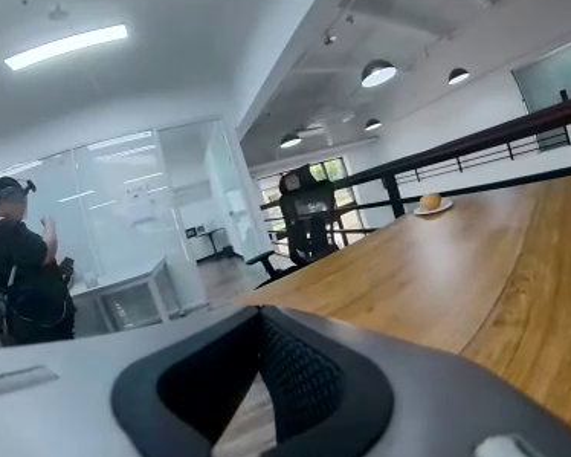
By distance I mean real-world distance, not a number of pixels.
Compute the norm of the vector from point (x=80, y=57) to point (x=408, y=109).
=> 733 cm
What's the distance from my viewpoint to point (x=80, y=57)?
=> 168 cm
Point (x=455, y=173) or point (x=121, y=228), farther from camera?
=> point (x=455, y=173)
